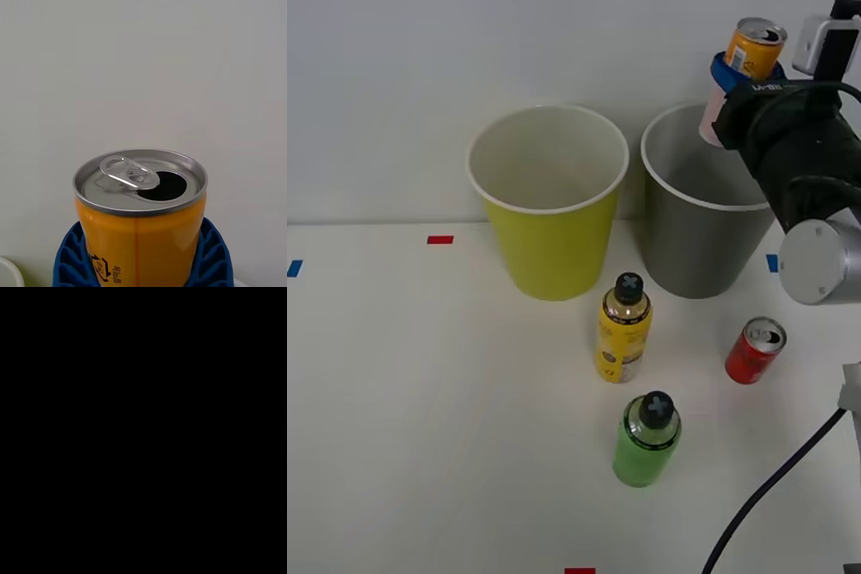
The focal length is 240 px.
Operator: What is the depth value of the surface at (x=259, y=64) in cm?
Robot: about 15.5 centimetres
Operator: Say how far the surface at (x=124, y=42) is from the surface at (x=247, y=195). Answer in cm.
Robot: about 15.3 centimetres
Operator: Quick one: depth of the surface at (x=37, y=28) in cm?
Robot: about 16.7 centimetres
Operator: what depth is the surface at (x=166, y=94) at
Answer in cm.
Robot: about 17.1 centimetres
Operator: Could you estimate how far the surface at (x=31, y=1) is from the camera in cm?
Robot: about 16.1 centimetres
